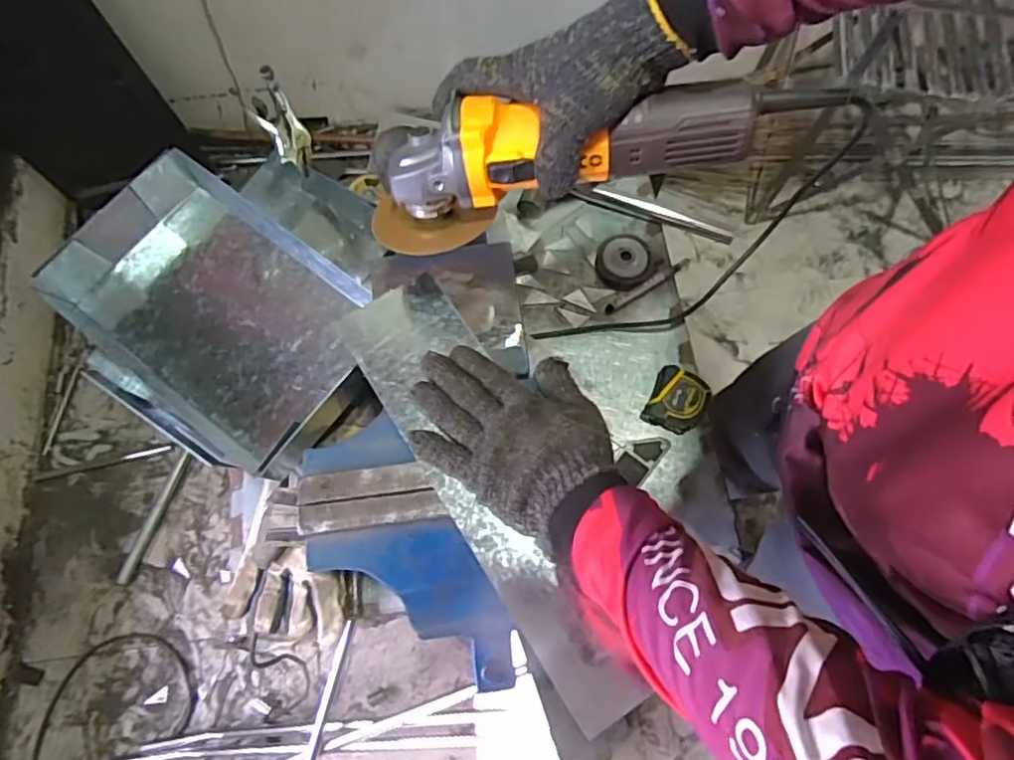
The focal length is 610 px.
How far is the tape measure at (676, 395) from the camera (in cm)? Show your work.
Endpoints: (690, 371), (666, 430)
Physical span ≈ 7.9 cm
Span in pixels = √((690 - 666)² + (430 - 371)²) = 64 px
Distance from the camera = focal length · physical span / span in pixels = 610 · 7.9 / 64 = 75.3 cm
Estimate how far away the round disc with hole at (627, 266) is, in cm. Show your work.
Endpoints: (594, 262), (652, 262)
Physical span ≈ 8.1 cm
Span in pixels = 652 - 594 = 58 px
Distance from the camera = focal length · physical span / span in pixels = 610 · 8.1 / 58 = 85.2 cm
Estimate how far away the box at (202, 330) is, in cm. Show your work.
Endpoints: (108, 202), (326, 402)
Physical span ≈ 36.3 cm
Span in pixels = √((326 - 108)² + (402 - 202)²) = 296 px
Distance from the camera = focal length · physical span / span in pixels = 610 · 36.3 / 296 = 74.8 cm
